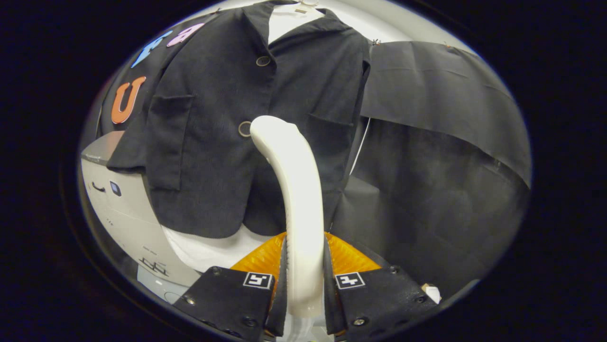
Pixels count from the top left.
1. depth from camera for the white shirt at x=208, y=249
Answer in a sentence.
The camera sees the white shirt at x=208, y=249 at a depth of 18.0cm.
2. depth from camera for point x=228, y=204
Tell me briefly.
The camera sees point x=228, y=204 at a depth of 16.4cm.
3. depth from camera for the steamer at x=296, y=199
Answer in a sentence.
The camera sees the steamer at x=296, y=199 at a depth of 11.6cm.
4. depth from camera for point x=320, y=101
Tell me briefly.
The camera sees point x=320, y=101 at a depth of 20.4cm.
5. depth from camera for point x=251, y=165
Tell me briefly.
The camera sees point x=251, y=165 at a depth of 16.8cm.
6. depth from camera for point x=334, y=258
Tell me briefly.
The camera sees point x=334, y=258 at a depth of 9.2cm.
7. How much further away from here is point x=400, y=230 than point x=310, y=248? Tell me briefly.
Along the optical axis, point x=400, y=230 lies beyond point x=310, y=248 by 39.4cm.
